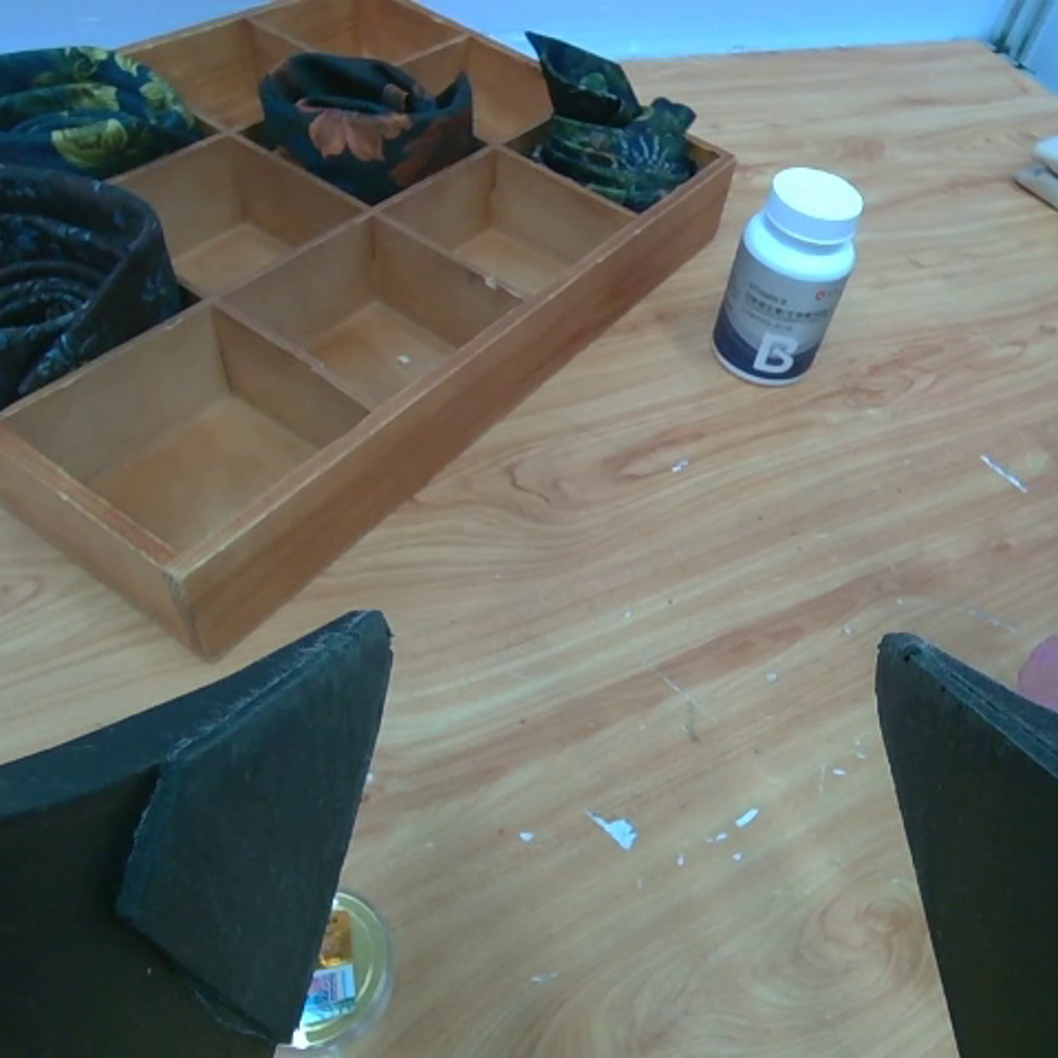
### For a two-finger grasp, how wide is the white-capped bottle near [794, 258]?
about 0.048 m

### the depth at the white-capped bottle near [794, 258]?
about 0.359 m

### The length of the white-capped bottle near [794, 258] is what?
about 0.094 m

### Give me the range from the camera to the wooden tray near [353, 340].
about 0.375 m

